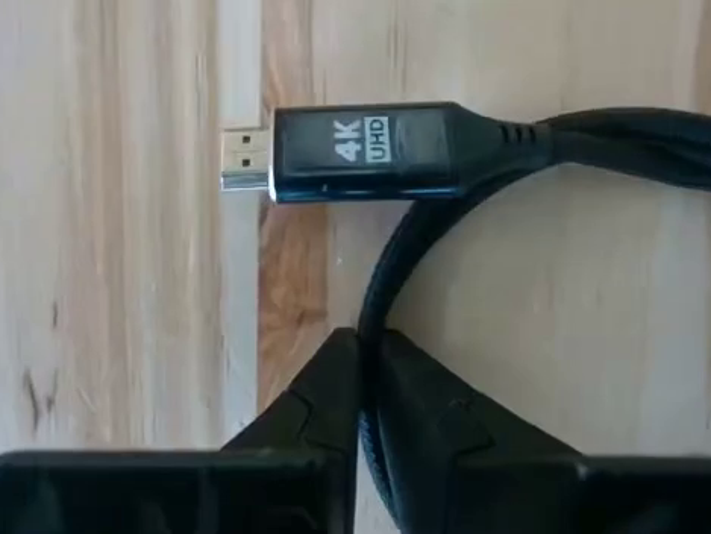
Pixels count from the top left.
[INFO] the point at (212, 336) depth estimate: 11 cm.
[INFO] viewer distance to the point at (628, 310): 12 cm.
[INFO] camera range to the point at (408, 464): 7 cm.
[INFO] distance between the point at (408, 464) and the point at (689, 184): 9 cm.
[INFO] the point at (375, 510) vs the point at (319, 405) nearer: The point at (319, 405).
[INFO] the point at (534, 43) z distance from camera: 11 cm.
